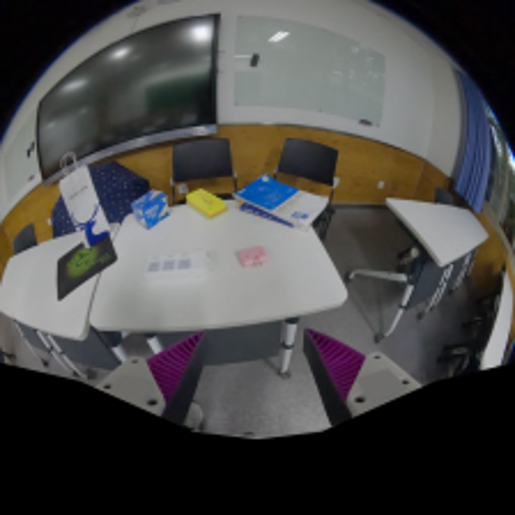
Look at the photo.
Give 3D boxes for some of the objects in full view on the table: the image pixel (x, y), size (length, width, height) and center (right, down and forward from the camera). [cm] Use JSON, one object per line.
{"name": "pink sticky note pad", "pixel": [254, 256], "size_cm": [7.2, 4.9, 3.0], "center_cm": [-1.4, 0.1, 54.3]}

